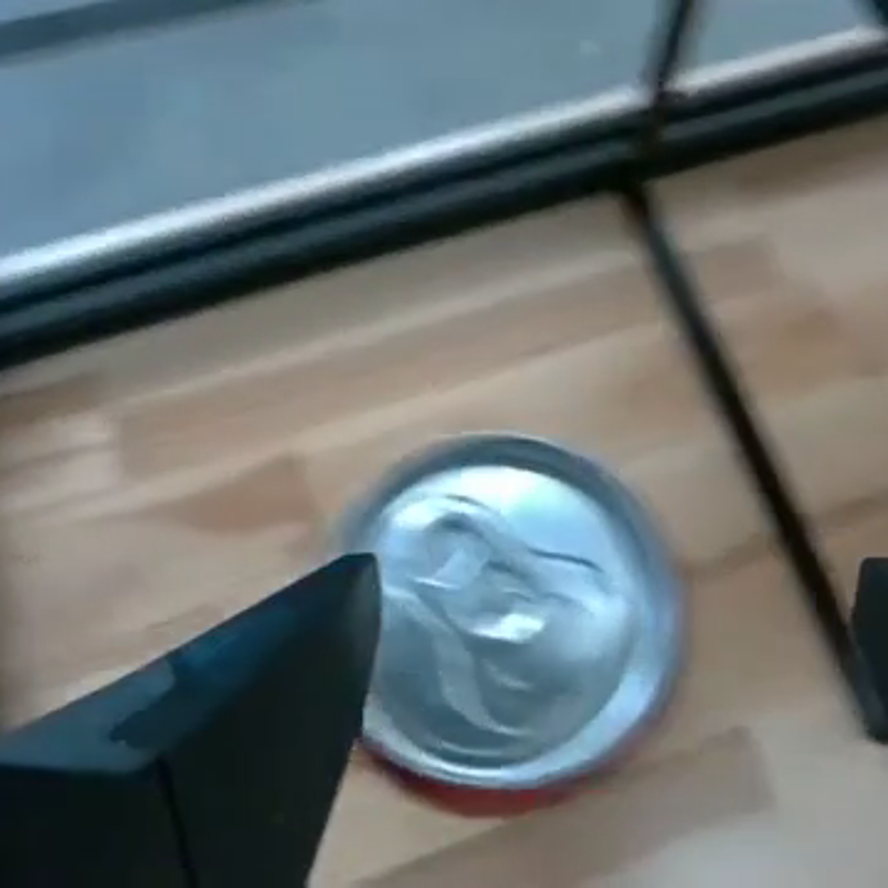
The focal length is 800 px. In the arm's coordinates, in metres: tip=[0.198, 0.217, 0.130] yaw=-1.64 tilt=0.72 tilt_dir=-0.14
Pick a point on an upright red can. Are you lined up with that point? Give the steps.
Upright red can: at (504, 615)
Where the gripper would land if it went straight down: (609, 608)
Gap right in the picture ~ -0.016 m
Gap up in the picture ~ -0.001 m
Picture right, in the arm's axes = (cos(yaw), sin(yaw)) = (cos(-1.64), sin(-1.64)) = (-0.069, -0.998)
Picture up, in the arm's axes = (-sin(yaw), cos(yaw)) = (0.998, -0.069)
Move = gap right * picture right + gap up * picture up = -0.016 * (-0.069, -0.998) + (-0.001) * (0.998, -0.069) = (0.000, 0.016) m
Target = tip + move = (0.198, 0.217) + (0.000, 0.016) = (0.198, 0.233) m
Distance to move = sqrt(0.000**2 + 0.016**2) = 0.016 m
Lined up (within 0.02 m)? 0.016 < 0.02, so yes
